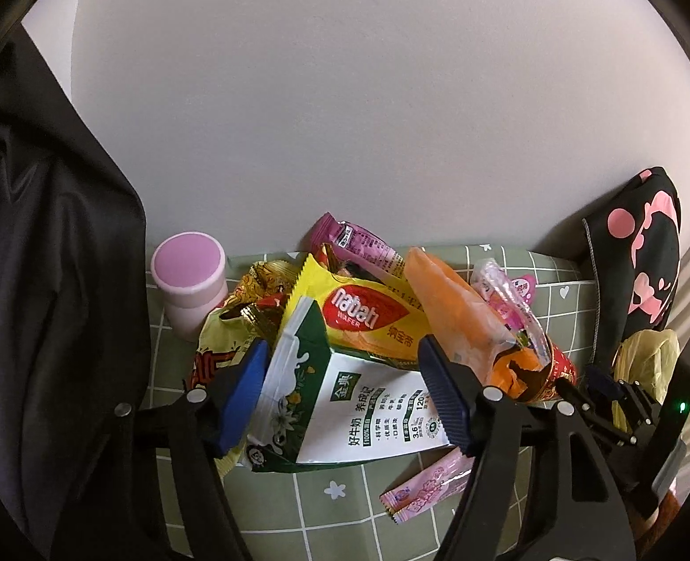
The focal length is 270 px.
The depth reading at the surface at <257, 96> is 12.7 cm.
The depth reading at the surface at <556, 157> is 17.9 cm.
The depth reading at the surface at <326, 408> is 9.9 cm.
